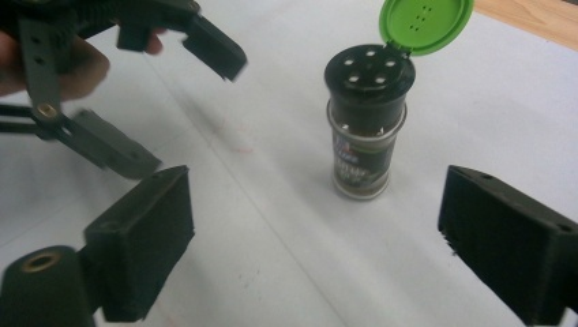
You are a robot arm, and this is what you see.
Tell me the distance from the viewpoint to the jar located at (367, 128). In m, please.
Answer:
0.147 m
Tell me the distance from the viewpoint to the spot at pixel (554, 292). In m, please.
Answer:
0.062 m
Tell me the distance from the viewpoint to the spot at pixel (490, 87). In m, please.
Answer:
0.250 m
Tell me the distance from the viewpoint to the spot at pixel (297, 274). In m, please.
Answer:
0.194 m
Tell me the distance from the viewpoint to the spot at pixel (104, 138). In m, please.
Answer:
0.137 m
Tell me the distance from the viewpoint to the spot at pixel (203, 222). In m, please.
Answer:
0.224 m
